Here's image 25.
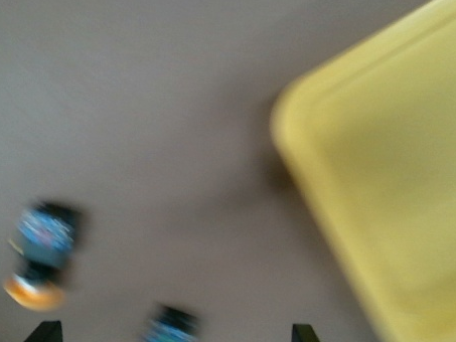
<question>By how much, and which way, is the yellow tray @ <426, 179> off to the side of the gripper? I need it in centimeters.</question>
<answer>Right by 18.8 cm.</answer>
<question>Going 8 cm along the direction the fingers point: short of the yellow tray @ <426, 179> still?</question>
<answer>Yes.</answer>
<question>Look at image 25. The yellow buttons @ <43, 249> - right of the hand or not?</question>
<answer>No.</answer>
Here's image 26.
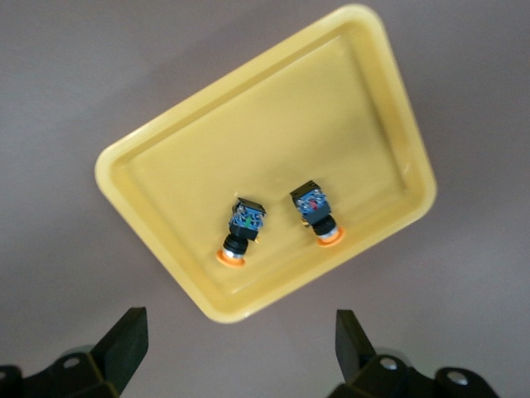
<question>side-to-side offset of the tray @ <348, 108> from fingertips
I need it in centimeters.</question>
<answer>Right by 10.7 cm.</answer>
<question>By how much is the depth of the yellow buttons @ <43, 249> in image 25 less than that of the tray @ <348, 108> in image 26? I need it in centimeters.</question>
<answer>5.5 cm.</answer>
